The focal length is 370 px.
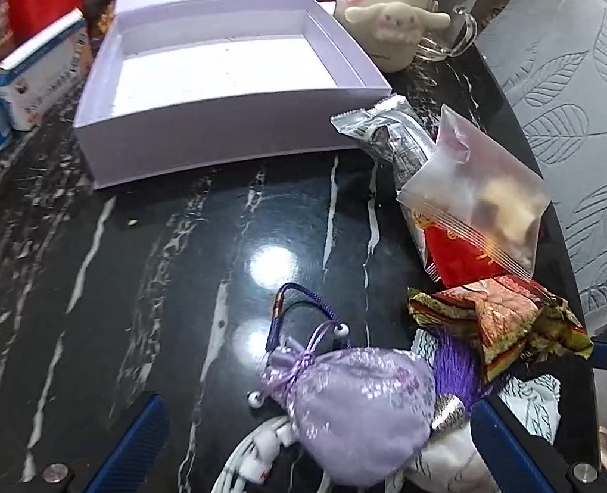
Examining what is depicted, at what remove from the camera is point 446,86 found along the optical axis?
0.375m

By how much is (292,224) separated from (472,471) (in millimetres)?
177

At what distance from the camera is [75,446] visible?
0.145 metres

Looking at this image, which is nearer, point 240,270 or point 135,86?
point 240,270

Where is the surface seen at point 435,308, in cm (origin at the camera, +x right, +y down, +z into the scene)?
(7.0, 3.2, 18.5)

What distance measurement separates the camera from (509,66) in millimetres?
482

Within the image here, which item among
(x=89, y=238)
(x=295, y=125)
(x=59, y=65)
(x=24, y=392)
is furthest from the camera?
(x=59, y=65)

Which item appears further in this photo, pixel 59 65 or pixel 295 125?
pixel 59 65

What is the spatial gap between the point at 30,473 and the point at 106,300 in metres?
0.116

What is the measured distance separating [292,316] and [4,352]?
18.7cm

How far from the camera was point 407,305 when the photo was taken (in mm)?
212

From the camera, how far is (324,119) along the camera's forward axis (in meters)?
0.253

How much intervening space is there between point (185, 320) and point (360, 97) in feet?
0.613

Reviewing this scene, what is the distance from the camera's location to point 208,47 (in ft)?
1.176

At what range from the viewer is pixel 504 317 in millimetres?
151

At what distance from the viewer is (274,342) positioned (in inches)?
7.53

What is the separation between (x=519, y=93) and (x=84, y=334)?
0.598m

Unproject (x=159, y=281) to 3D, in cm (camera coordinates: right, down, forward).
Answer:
(-8.6, 1.9, 20.5)

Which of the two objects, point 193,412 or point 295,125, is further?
point 295,125

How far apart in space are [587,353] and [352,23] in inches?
12.46

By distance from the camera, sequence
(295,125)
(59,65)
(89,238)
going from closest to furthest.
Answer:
(89,238) → (295,125) → (59,65)

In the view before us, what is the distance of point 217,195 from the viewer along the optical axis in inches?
9.62

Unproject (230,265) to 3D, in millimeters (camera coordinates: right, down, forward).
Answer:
(-43, 11, 215)
